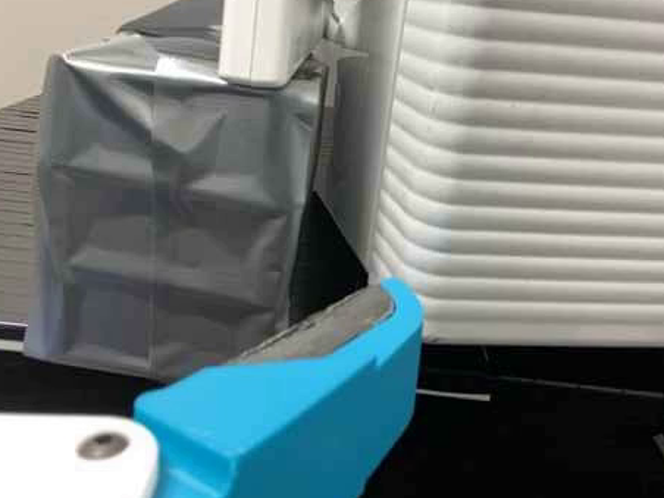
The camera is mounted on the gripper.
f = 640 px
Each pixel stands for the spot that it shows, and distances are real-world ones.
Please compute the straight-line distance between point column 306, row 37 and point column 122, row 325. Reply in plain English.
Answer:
Straight line: 11.6 cm.
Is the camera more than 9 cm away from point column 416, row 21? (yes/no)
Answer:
Yes
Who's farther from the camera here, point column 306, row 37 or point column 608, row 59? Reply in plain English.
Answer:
Point column 306, row 37 is the more distant one.
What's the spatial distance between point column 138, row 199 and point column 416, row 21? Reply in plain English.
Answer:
roughly 10.1 cm
